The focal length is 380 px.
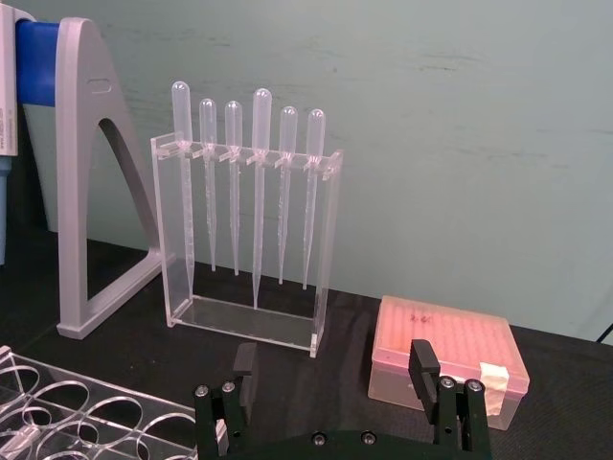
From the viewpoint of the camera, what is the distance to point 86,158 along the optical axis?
1.100ft

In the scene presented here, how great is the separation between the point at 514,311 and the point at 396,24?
23.05 inches

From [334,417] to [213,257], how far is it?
185mm

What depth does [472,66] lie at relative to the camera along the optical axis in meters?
0.591

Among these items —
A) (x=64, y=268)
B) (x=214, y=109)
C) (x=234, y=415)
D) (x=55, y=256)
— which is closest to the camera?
(x=234, y=415)

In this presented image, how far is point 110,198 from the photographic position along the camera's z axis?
0.898 m

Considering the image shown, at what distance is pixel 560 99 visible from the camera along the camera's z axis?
1.907 ft

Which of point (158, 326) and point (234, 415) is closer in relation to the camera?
point (234, 415)

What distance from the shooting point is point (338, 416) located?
29.8cm

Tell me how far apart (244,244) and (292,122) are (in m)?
0.588

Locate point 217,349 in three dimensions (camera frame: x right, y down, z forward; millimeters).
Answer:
(-85, 114, 362)

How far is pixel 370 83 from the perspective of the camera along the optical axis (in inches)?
25.20

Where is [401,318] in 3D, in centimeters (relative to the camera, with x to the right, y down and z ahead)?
(8.3, 7.6, 32.4)

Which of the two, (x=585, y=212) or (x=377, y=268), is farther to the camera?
(x=377, y=268)

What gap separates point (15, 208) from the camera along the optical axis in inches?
35.06

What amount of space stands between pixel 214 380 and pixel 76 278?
0.526ft

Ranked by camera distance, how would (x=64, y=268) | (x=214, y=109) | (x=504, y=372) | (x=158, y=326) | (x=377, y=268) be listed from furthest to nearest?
(x=377, y=268) > (x=158, y=326) > (x=64, y=268) > (x=214, y=109) > (x=504, y=372)

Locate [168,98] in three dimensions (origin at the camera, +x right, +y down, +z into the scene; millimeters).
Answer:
(-278, -267, 757)

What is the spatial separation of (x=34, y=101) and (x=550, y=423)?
52.1 centimetres

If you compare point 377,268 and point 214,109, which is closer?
point 214,109

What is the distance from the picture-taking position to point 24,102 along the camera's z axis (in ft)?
1.087

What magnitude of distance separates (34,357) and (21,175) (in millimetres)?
717

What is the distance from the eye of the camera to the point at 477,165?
654 millimetres
